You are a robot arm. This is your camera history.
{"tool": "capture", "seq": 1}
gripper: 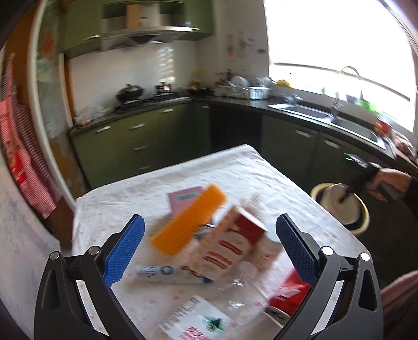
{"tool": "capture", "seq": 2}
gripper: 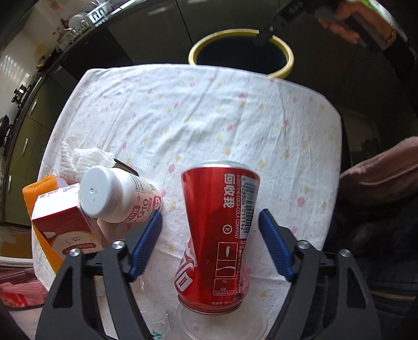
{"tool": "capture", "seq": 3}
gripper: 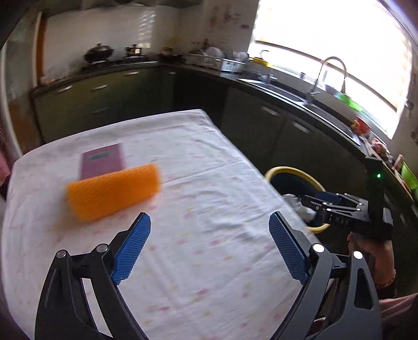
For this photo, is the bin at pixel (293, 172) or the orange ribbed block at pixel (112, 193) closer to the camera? orange ribbed block
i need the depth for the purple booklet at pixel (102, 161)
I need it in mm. 210
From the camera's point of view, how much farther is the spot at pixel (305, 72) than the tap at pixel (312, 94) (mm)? 146
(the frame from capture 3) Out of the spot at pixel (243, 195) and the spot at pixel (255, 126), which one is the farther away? spot at pixel (255, 126)
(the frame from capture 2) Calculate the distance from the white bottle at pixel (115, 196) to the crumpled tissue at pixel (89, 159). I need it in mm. 65
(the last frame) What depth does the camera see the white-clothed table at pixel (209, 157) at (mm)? 354
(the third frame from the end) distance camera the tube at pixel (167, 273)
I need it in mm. 203
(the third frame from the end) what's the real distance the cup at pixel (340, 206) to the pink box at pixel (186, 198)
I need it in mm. 455
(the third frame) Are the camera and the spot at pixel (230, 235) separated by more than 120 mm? Yes.
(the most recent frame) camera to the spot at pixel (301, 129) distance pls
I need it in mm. 657
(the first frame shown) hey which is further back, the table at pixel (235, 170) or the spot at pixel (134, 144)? spot at pixel (134, 144)
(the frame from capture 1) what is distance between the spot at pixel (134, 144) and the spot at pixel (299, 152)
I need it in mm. 1378
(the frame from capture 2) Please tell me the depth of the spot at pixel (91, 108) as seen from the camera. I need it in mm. 255
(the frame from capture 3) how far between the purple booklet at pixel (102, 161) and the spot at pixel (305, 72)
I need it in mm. 1432
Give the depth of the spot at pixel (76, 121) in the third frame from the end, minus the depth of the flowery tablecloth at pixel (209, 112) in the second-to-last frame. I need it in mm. 960
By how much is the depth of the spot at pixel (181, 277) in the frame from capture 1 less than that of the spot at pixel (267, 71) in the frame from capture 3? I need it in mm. 906
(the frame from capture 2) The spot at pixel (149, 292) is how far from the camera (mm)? 144
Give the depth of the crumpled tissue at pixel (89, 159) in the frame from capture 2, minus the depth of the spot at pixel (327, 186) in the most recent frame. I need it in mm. -525
